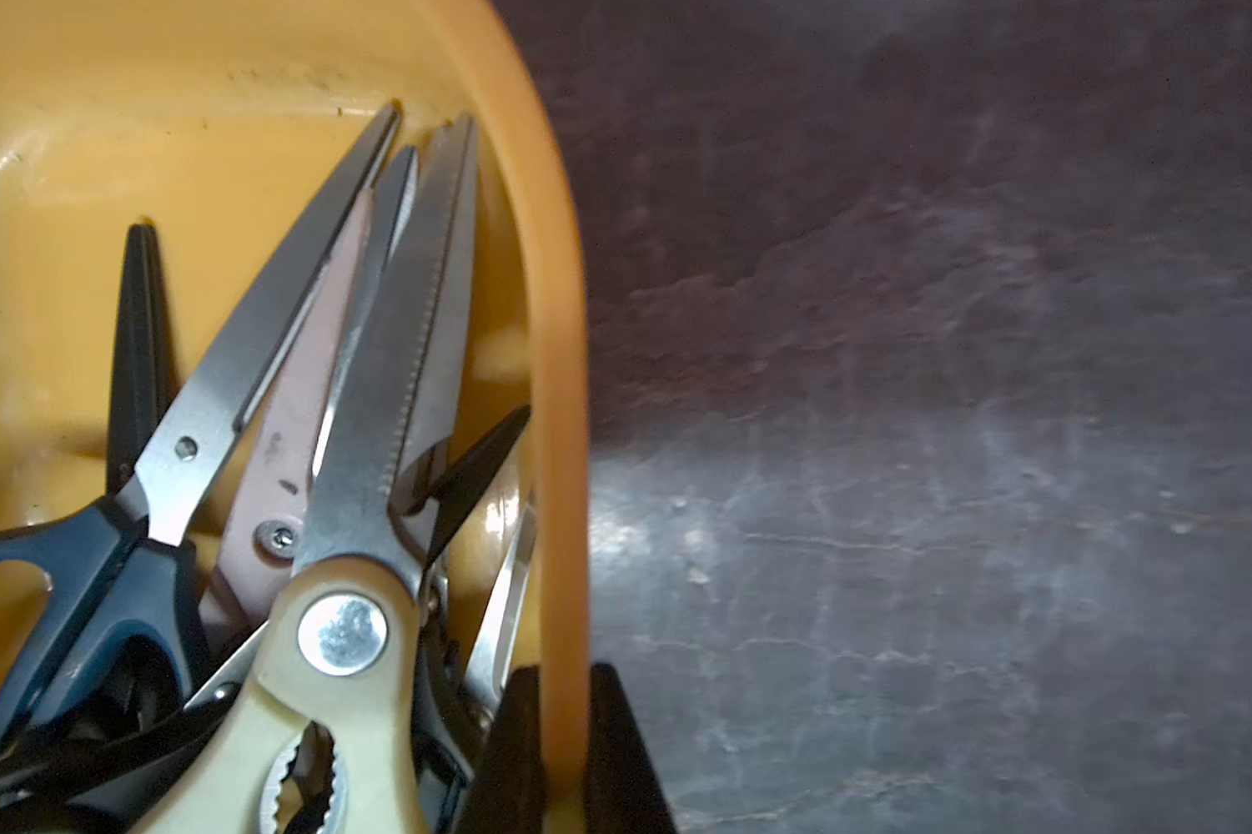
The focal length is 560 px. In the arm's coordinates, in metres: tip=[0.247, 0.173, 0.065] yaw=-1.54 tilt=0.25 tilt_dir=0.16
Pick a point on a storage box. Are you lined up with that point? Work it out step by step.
Storage box: at (30, 45)
Going straight down, the gripper lands at: (563, 704)
Offset right in the image ~ -0.116 m
Offset up in the image ~ 0.109 m
Image right, in the arm's axes = (cos(yaw), sin(yaw)) = (cos(-1.54), sin(-1.54)) = (0.031, -1.000)
Image up, in the arm's axes = (-sin(yaw), cos(yaw)) = (1.000, 0.031)
Move = offset right * image right + offset up * image up = -0.116 * (0.031, -1.000) + 0.109 * (1.000, 0.031) = (0.105, 0.119) m
New position = tip + move = (0.247, 0.173) + (0.105, 0.119) = (0.352, 0.292) m
Distance to move = sqrt(0.105**2 + 0.119**2) = 0.159 m
Lined up (within 0.02 m)? 0.159 >= 0.02, so no
